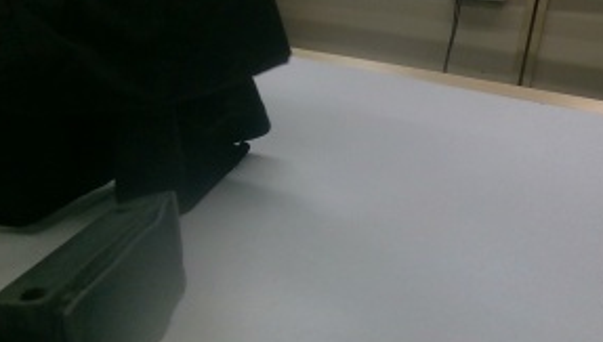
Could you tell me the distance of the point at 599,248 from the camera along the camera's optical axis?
230 millimetres

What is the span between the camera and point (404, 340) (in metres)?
0.189

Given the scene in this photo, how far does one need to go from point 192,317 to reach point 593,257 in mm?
204

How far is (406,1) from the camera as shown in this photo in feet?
4.881

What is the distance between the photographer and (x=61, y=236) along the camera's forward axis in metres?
0.266

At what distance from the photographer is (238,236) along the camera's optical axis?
10.08 inches

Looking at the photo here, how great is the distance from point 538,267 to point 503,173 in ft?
0.316

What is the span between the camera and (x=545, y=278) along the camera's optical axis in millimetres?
214

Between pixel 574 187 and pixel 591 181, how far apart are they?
0.057 ft

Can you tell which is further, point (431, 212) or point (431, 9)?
point (431, 9)

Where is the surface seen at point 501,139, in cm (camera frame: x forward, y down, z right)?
(34.6, -2.5, 15.8)

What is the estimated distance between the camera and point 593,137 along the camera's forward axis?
1.134 feet

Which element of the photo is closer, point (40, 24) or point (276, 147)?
point (40, 24)

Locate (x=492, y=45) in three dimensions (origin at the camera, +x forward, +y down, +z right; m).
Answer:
(1.406, -0.405, 0.613)

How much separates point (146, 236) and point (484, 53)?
60.46 inches

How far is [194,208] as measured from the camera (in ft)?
0.924

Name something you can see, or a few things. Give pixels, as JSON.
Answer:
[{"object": "cloth", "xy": [89, 63]}]

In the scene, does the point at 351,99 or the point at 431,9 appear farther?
the point at 431,9
